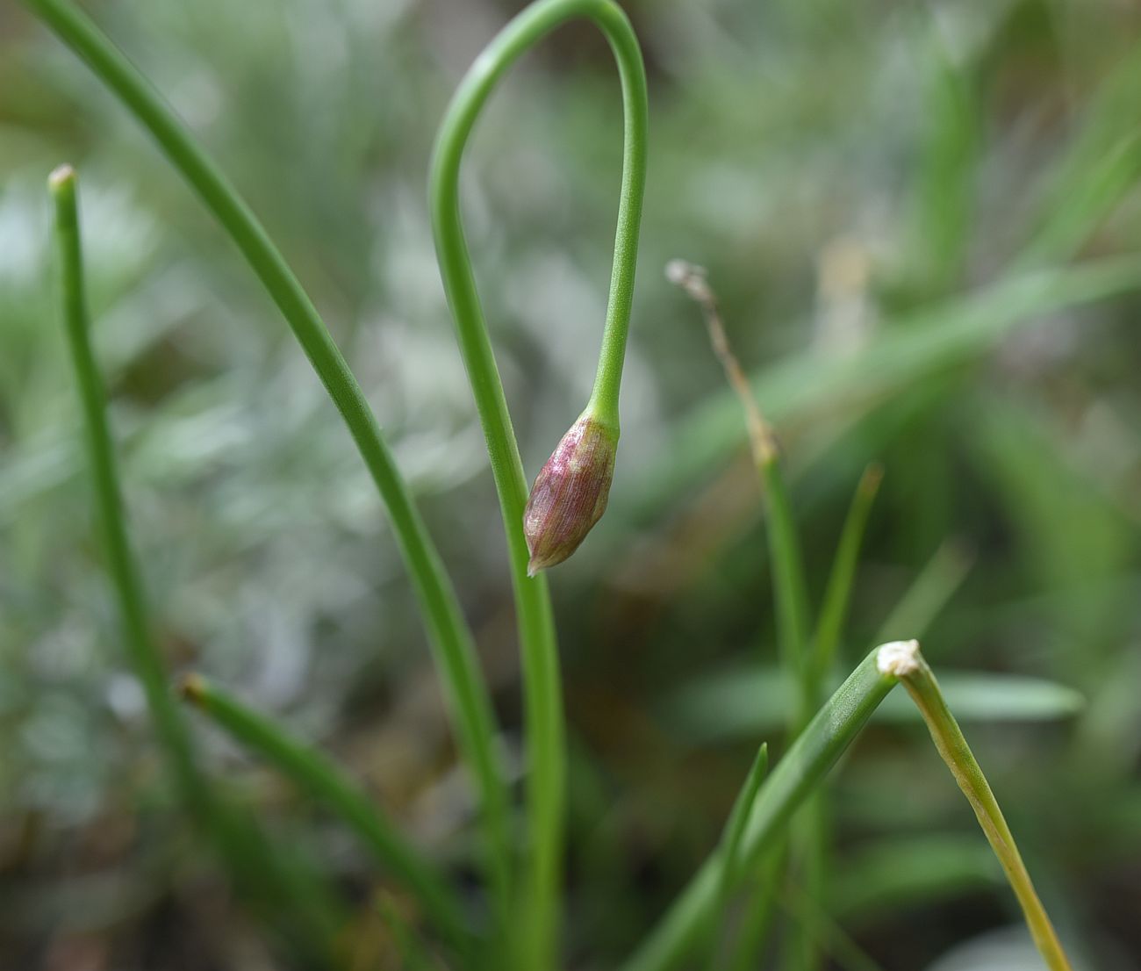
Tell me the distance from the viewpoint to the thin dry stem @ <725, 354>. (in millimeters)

Close to 163 millimetres.

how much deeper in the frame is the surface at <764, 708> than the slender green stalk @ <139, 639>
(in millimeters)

Estimated 50 millimetres.

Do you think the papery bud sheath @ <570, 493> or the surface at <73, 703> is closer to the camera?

The papery bud sheath @ <570, 493> is the nearer one.

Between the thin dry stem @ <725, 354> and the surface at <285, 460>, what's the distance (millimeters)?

Approximately 71 millimetres.

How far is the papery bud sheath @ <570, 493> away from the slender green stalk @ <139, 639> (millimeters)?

I get 65 millimetres.

